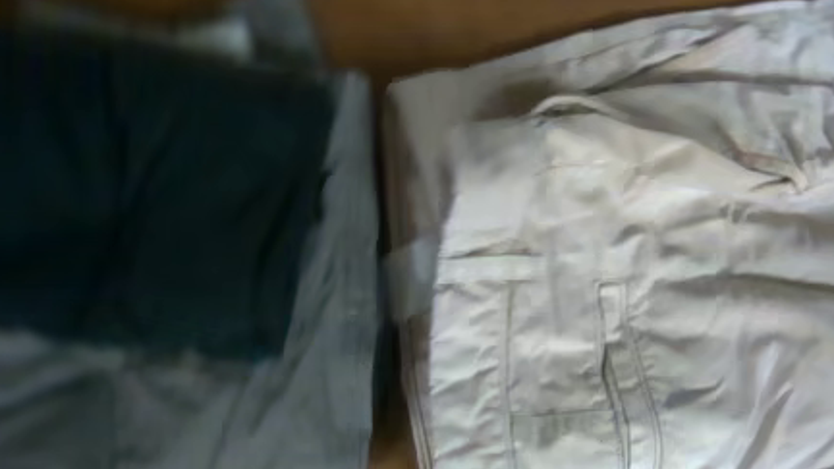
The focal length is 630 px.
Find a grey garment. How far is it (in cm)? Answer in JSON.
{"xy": [33, 429], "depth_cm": 28.4}
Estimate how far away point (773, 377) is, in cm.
32.6
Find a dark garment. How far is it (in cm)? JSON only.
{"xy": [97, 166], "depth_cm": 26.3}
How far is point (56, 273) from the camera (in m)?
0.253
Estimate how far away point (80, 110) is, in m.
0.262
